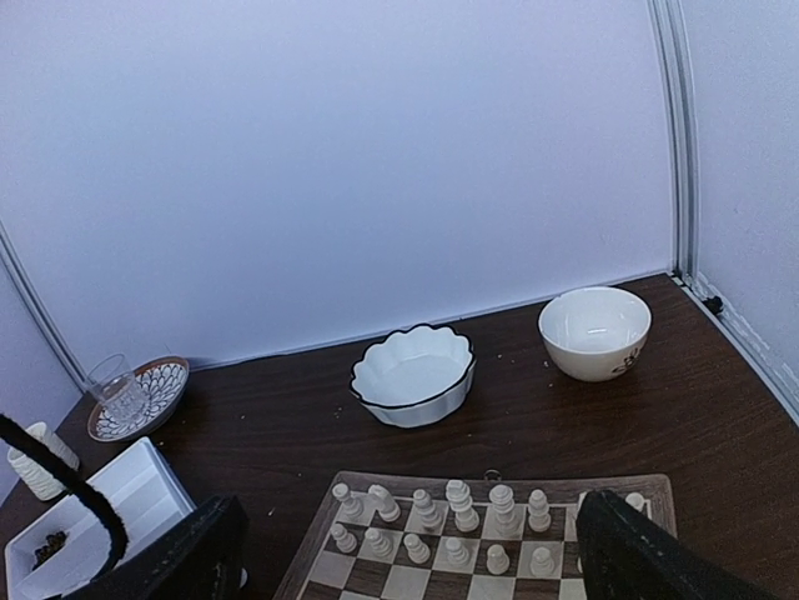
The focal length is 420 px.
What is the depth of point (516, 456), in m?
0.360
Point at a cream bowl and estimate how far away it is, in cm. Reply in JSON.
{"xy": [594, 328], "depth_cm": 43.3}
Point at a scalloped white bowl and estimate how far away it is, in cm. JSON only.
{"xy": [412, 378], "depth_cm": 49.2}
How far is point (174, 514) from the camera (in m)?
0.382
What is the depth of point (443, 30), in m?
0.445
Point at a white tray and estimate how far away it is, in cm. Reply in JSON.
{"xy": [137, 481], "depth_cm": 43.6}
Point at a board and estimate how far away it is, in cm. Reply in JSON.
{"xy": [322, 574], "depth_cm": 27.4}
